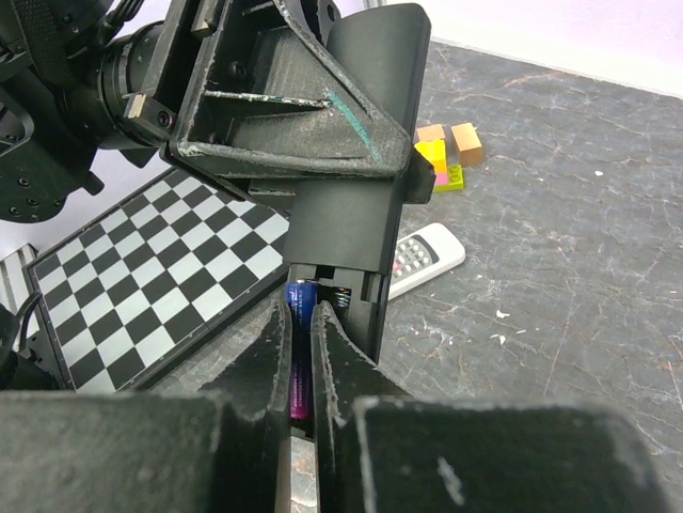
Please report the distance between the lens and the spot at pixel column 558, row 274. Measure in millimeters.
430 millimeters from the camera.
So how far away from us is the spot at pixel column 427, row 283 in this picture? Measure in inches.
Estimated at 18.0 inches.
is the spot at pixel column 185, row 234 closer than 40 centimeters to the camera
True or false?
false
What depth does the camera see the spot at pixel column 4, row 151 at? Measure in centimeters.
The spot at pixel column 4, row 151 sits about 22.6 centimeters away.
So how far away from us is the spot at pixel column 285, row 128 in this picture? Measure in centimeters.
16.1 centimeters, roughly.
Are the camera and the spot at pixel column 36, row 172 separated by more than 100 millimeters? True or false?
true
